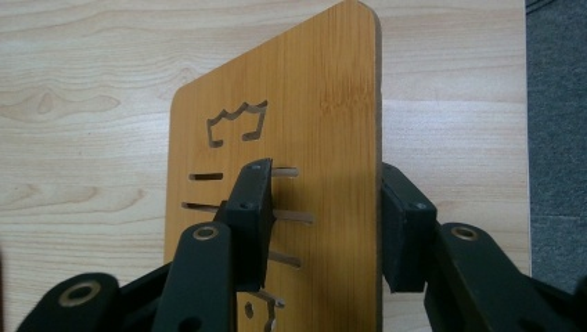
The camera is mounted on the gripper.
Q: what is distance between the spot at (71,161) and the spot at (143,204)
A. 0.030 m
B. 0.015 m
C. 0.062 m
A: C.
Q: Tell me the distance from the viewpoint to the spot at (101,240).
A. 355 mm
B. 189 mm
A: B.
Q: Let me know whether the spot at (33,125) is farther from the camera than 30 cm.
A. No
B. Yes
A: A.
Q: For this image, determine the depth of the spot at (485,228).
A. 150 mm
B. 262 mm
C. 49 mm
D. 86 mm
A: A.
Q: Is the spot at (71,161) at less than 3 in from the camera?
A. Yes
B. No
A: B.
